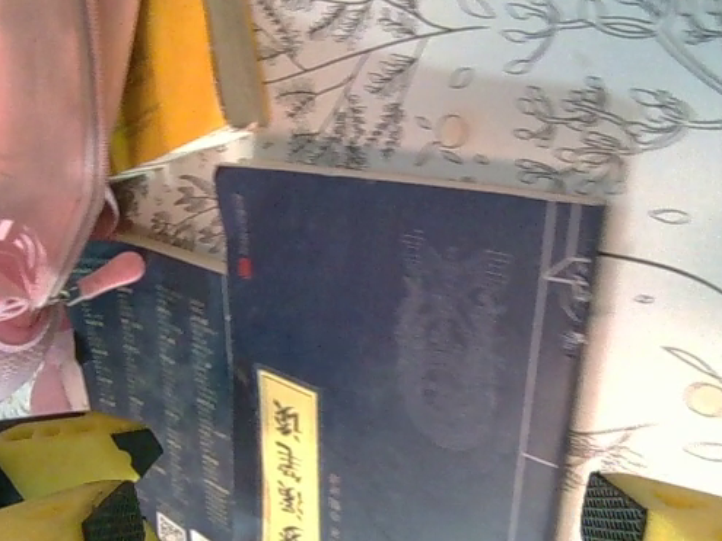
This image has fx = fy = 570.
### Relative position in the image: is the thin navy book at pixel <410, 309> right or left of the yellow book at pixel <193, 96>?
right

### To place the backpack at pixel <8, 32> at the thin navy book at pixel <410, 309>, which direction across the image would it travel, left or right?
right

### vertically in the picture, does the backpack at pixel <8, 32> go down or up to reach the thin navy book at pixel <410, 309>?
down

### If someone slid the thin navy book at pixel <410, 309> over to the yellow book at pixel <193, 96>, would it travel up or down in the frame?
up

